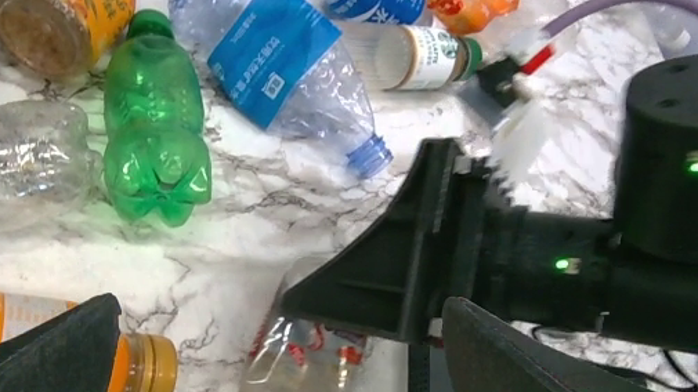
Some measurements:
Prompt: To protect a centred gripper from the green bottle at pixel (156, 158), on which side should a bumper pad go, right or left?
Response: Left.

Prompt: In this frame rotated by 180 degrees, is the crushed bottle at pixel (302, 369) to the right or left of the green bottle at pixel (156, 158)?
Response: Left.

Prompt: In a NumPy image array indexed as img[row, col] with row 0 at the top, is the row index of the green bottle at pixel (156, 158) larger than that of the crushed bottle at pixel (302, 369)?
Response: No.

